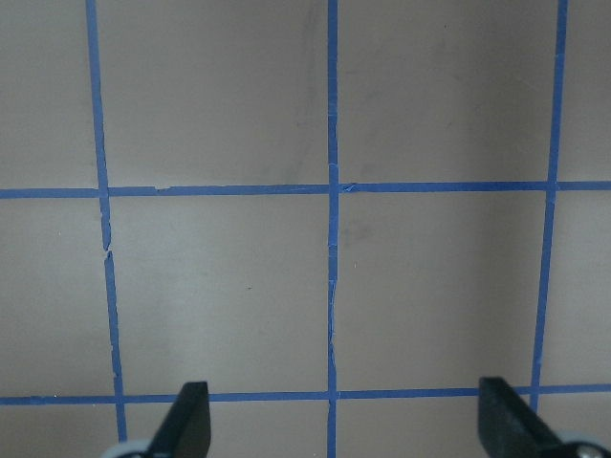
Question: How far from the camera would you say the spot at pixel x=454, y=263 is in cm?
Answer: 49.1

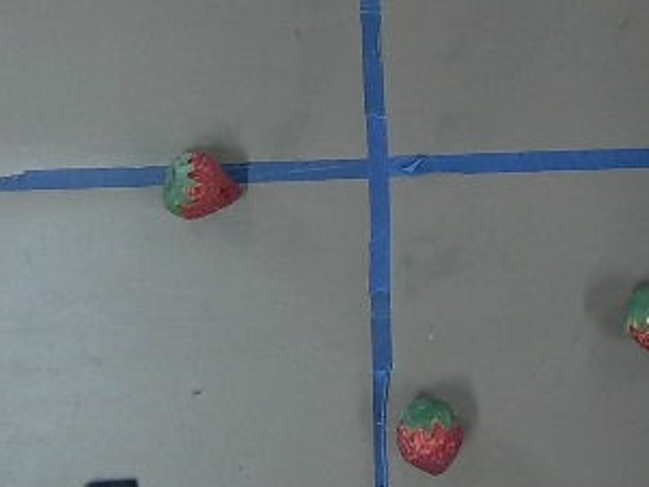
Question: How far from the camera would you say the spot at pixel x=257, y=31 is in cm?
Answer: 48.2

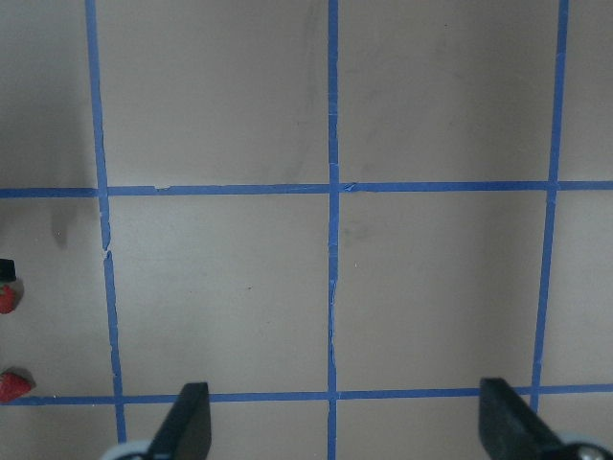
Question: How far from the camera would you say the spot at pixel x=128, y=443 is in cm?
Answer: 51.6

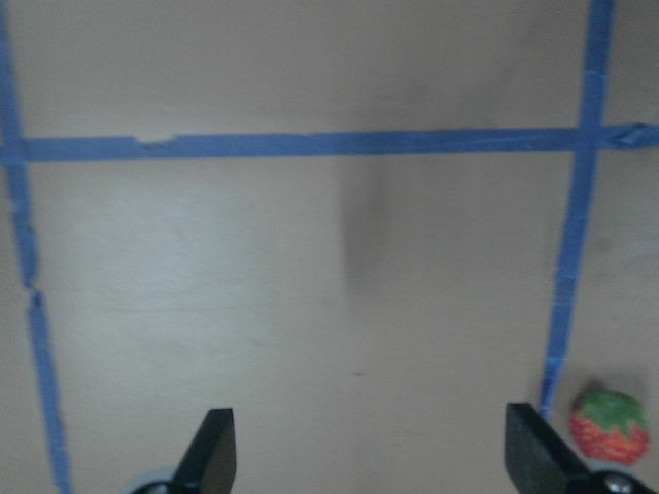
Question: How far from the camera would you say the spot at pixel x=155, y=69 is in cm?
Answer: 19.8

